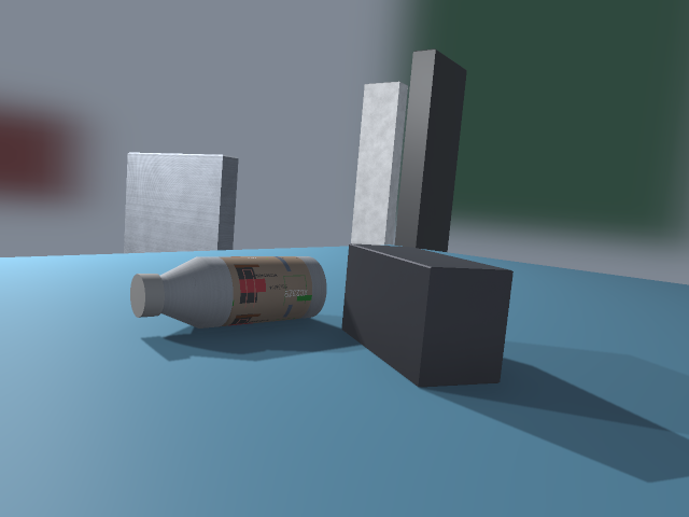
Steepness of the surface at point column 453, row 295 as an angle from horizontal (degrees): 90°
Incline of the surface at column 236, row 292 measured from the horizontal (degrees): 81°
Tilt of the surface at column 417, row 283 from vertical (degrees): 0°
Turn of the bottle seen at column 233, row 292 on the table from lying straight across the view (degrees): 40°
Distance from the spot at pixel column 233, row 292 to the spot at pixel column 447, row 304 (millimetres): 158 mm
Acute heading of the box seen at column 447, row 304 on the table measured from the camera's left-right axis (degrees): 70°
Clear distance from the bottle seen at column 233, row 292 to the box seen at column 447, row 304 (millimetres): 21 mm
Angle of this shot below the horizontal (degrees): 6°
